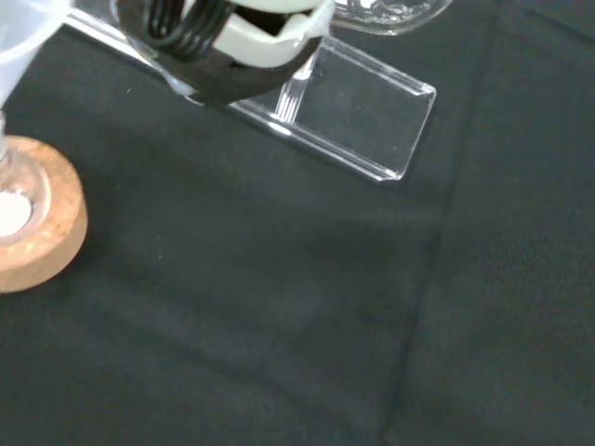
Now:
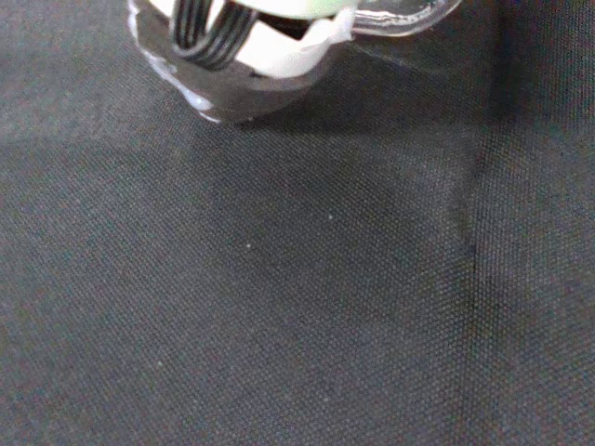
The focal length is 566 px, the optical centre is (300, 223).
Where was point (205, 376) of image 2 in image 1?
out of view
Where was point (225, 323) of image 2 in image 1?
out of view
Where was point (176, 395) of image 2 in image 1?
out of view
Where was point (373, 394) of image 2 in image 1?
out of view
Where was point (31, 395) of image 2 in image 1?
out of view
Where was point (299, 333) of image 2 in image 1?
out of view
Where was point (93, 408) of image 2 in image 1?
out of view
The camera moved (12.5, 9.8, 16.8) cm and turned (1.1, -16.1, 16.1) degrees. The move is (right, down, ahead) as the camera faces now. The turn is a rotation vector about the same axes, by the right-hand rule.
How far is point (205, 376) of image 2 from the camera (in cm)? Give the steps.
Same point in image 1: out of view, so can't triangulate
Depth ≈ 10.3 cm
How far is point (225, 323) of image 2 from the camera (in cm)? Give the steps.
Same point in image 1: out of view, so can't triangulate
Depth ≈ 10.7 cm
